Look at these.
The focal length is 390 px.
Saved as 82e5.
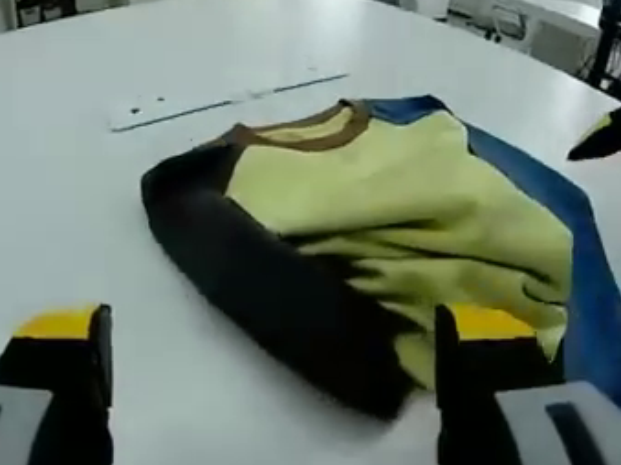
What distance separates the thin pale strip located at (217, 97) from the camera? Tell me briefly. 37.0 cm or so.
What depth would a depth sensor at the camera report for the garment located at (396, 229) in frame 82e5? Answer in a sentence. I'd say 17.4 cm.
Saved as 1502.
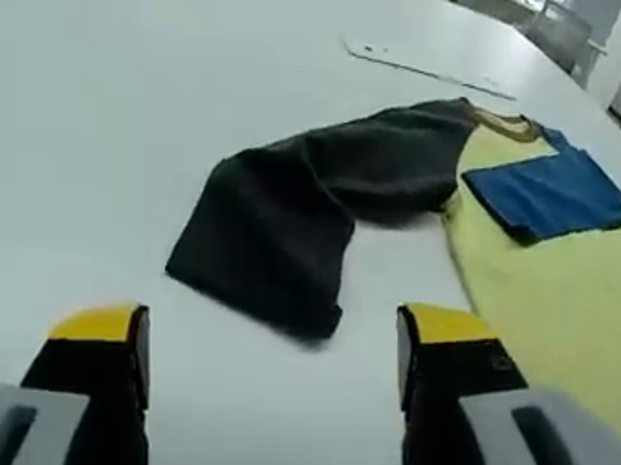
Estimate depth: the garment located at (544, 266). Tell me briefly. 28.5 cm from the camera.
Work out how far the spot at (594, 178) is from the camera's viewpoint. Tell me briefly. Maybe 41.1 cm.
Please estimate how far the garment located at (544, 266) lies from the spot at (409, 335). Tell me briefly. Somewhere around 25.2 cm.
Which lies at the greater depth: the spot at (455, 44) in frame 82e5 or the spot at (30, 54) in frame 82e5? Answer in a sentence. The farther one is the spot at (455, 44) in frame 82e5.
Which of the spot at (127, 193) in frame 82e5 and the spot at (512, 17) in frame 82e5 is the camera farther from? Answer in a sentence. I think the spot at (512, 17) in frame 82e5.
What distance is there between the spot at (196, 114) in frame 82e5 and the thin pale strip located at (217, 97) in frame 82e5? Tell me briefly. Close to 3.8 cm.
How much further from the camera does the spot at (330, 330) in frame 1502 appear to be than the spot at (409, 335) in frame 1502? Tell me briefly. Approximately 10.3 cm.
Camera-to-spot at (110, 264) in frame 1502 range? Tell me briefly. 19.2 cm.
